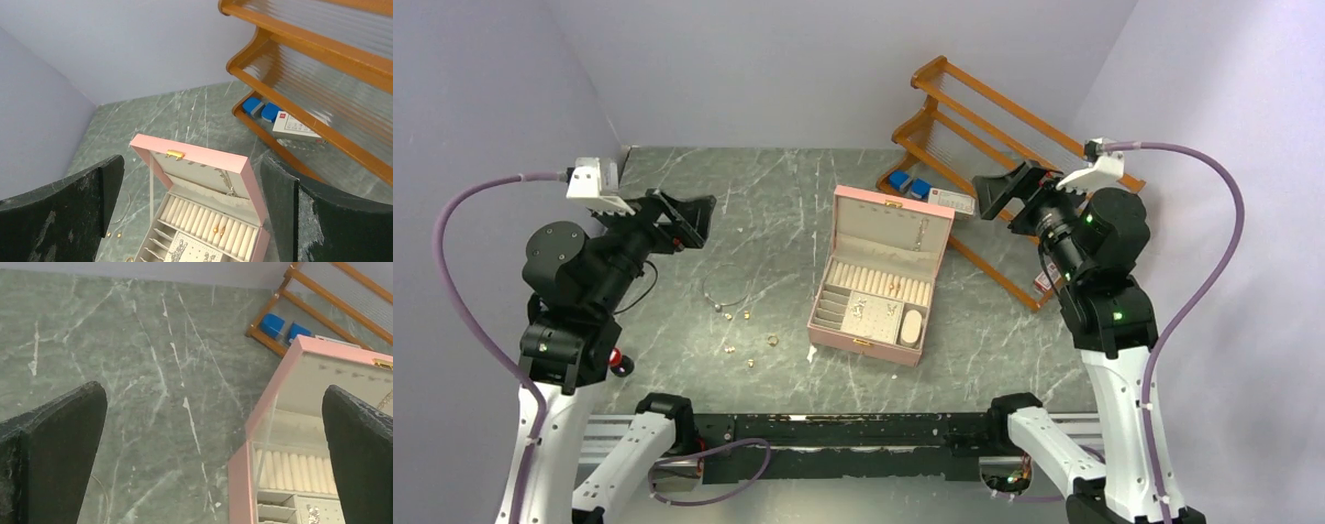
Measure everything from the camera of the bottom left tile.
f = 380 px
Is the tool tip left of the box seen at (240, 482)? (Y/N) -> Y
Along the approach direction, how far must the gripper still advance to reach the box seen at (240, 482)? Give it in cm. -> about 10 cm
